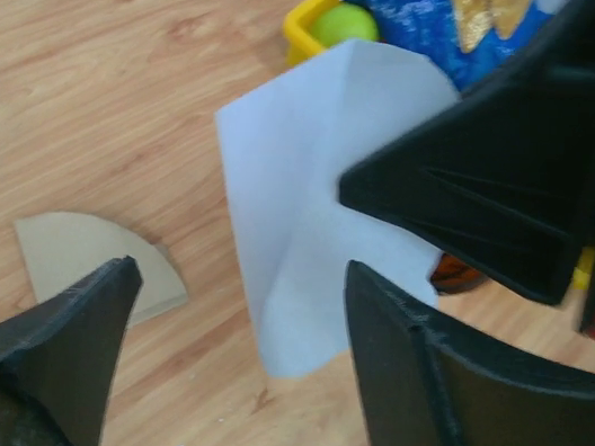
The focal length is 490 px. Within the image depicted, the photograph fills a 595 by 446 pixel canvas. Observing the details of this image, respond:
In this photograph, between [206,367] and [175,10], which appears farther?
[175,10]

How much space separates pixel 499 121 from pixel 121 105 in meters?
0.398

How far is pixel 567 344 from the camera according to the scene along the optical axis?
0.496 meters

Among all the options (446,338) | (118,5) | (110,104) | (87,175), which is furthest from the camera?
(118,5)

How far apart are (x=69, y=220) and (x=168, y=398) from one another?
0.538 feet

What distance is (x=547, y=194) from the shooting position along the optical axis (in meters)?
0.140

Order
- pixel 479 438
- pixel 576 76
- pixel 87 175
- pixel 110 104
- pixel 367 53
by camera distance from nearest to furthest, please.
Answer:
1. pixel 479 438
2. pixel 576 76
3. pixel 367 53
4. pixel 87 175
5. pixel 110 104

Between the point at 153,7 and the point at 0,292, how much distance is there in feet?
1.080

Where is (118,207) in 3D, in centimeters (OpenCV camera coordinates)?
(-15.9, -1.3, 41.7)

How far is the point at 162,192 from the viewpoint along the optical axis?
1.424ft

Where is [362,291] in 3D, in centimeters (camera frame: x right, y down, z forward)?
(1.6, 1.8, 12.9)

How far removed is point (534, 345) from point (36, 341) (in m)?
0.494

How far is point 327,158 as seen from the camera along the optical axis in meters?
0.162

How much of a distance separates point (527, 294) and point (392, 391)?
0.064 m

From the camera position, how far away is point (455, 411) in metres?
0.076

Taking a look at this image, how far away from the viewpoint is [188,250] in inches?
16.62

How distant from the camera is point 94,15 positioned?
479mm

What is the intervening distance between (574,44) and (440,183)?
0.174ft

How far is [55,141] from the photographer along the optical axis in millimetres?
421

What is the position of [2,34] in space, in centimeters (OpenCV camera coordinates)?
(-29.0, -18.6, 44.3)

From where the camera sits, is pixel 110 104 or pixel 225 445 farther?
pixel 110 104

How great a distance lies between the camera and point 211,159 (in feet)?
1.507
